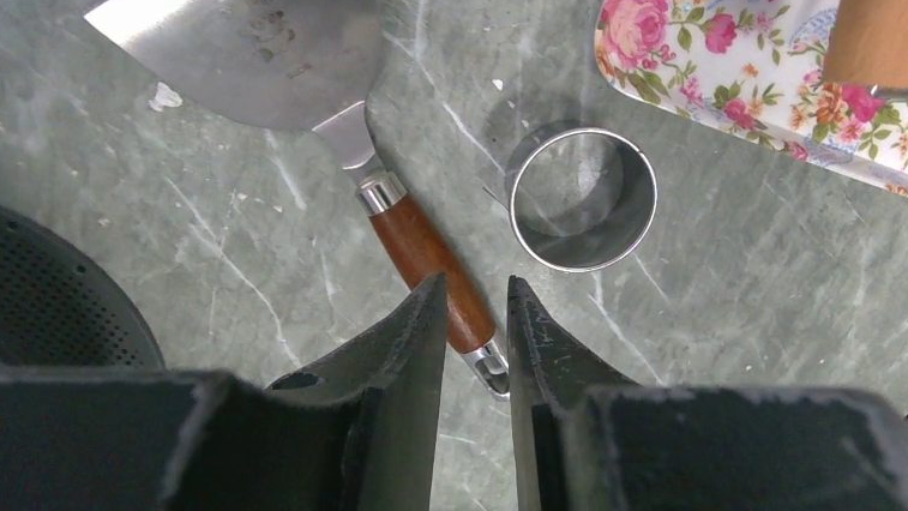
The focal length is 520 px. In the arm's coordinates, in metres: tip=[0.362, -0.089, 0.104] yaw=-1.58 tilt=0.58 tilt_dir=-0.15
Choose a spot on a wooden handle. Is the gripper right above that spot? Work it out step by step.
Wooden handle: at (420, 253)
Spot straight below the gripper: (468, 201)
Offset right in the picture ≈ -0.022 m
Offset up in the picture ≈ -0.017 m
Picture right, in the arm's axes = (cos(yaw), sin(yaw)) = (cos(-1.58), sin(-1.58)) = (-0.009, -1.000)
Picture up, in the arm's axes = (-sin(yaw), cos(yaw)) = (1.000, -0.009)
Move = offset right × picture right + offset up × picture up = -0.022 × (-0.009, -1.000) + (-0.017) × (1.000, -0.009) = (-0.017, 0.022) m
New position = tip + move = (0.362, -0.089) + (-0.017, 0.022) = (0.345, -0.067) m
Distance to move = √((-0.017)² + 0.022²) = 0.028 m
Lined up (within 0.02 m)? 0.028 ≥ 0.02, so no
